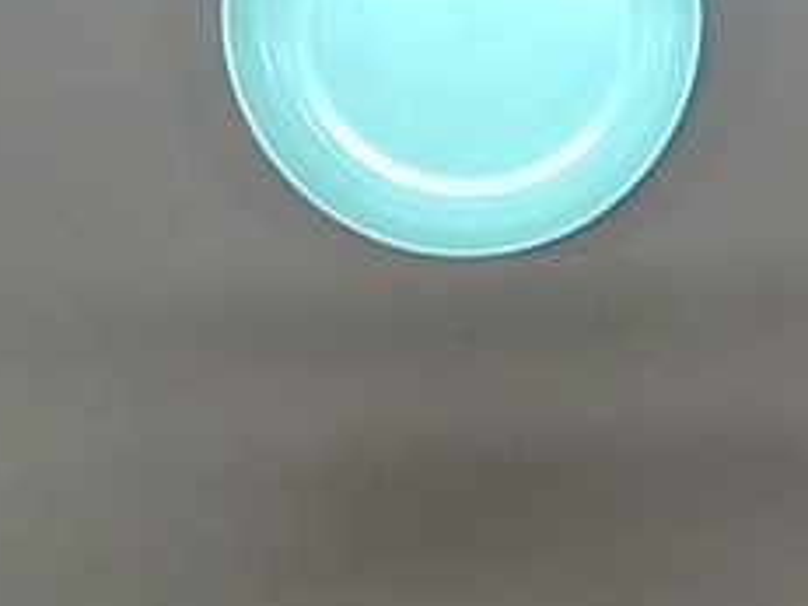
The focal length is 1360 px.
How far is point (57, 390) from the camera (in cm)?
60.7
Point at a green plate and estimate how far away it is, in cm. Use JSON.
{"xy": [459, 15], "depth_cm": 57.8}
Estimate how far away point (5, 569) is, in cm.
61.9
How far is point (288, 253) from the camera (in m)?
0.60
